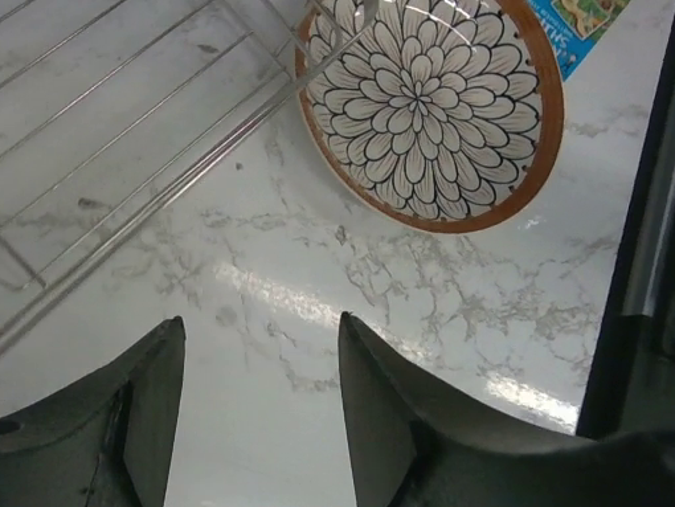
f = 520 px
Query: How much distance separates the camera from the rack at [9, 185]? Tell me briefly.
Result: It's about 29.6 cm away.
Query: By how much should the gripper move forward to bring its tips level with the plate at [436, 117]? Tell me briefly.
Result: 24.0 cm more.
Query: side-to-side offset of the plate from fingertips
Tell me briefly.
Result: About 12.5 cm right, I think.
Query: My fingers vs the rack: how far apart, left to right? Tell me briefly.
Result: Around 14.5 cm left.
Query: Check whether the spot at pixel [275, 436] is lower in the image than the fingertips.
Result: Yes.
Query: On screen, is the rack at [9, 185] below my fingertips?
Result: No.
